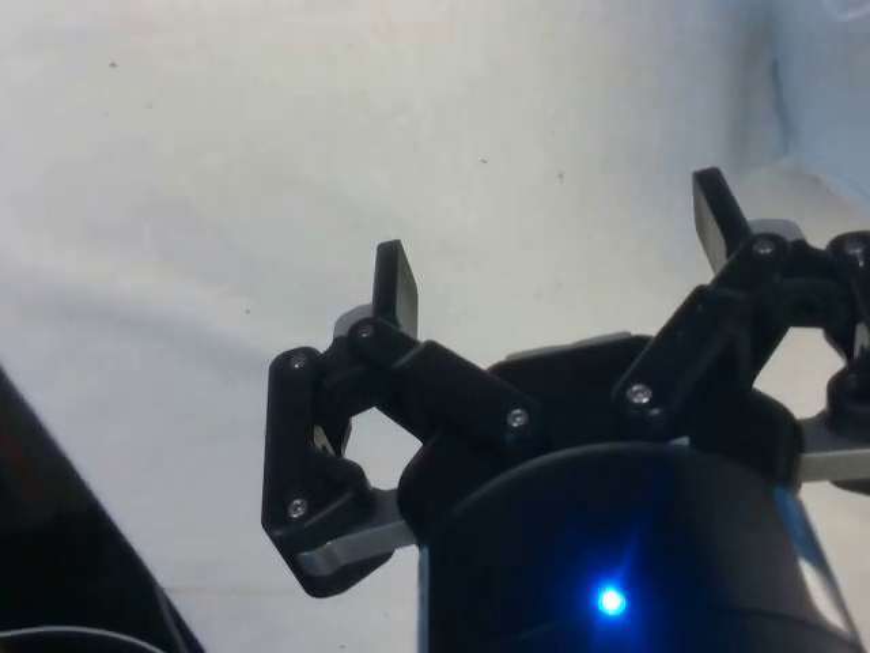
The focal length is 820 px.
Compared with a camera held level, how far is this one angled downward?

roughly 56 deg

